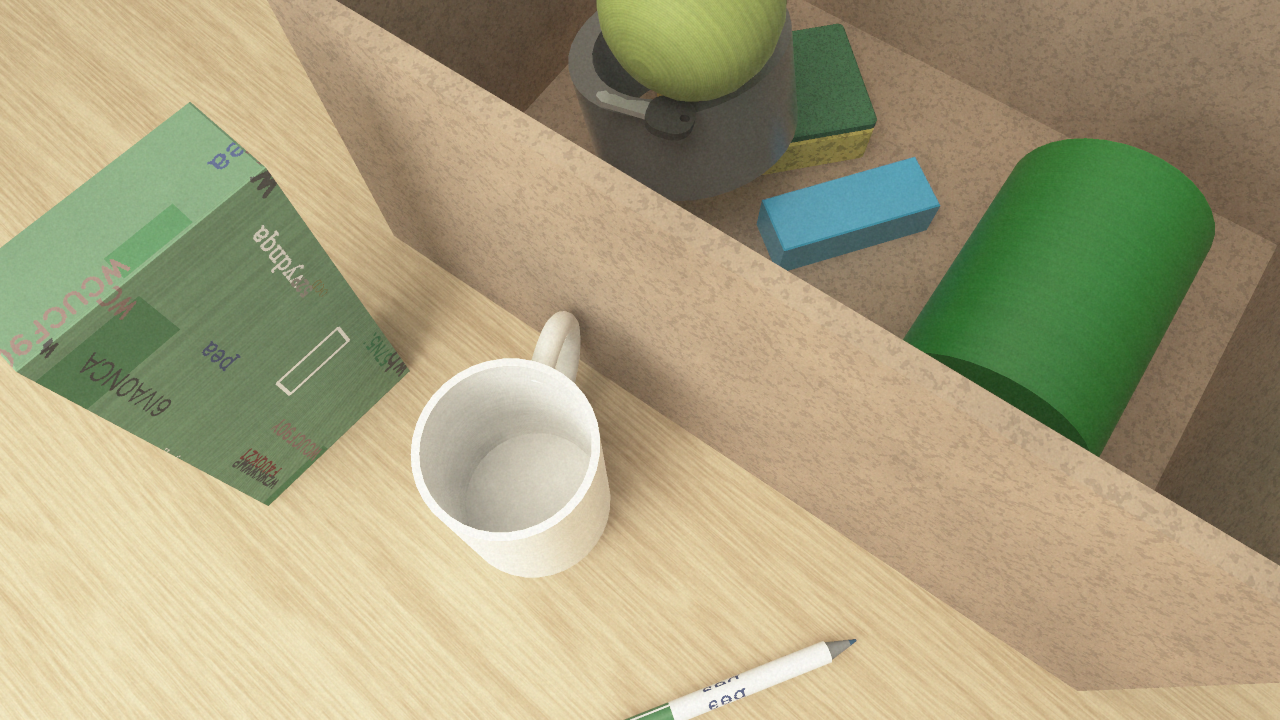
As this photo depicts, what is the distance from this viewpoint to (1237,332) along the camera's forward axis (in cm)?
41.9

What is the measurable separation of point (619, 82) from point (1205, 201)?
25.2cm

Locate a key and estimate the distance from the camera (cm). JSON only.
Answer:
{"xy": [655, 114], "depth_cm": 34.5}

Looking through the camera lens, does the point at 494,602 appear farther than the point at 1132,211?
Yes

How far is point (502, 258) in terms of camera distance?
372 millimetres

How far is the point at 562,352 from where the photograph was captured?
385mm

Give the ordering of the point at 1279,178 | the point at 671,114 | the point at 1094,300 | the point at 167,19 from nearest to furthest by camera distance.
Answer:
1. the point at 1094,300
2. the point at 671,114
3. the point at 1279,178
4. the point at 167,19

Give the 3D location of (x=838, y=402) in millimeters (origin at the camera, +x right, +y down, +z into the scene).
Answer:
(63, 14, 280)

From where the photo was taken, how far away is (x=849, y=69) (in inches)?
17.52

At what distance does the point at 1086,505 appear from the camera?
9.27 inches

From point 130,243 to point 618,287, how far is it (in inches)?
6.04

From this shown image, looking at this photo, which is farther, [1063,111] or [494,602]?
[1063,111]

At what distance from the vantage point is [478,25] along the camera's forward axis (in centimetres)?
39.7

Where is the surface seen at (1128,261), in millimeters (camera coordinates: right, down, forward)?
(176, -35, 316)

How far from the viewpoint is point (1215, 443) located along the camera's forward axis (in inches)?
14.37

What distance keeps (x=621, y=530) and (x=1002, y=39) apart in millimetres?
310

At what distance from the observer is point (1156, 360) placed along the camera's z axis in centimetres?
41.9

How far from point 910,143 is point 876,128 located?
0.064 ft
